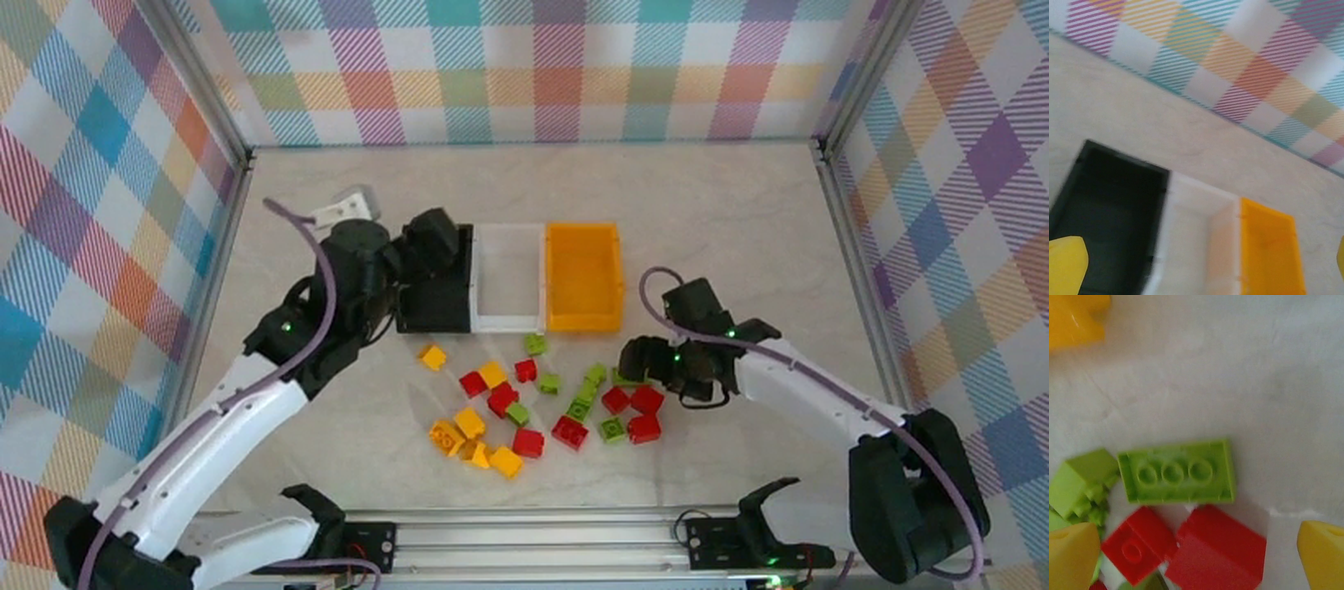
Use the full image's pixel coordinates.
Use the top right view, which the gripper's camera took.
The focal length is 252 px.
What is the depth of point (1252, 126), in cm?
67.5
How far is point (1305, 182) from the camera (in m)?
0.67
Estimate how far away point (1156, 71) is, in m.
0.56
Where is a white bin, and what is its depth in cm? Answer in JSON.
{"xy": [1194, 249], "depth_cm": 39.8}
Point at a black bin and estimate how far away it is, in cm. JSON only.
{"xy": [1104, 217], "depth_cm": 35.1}
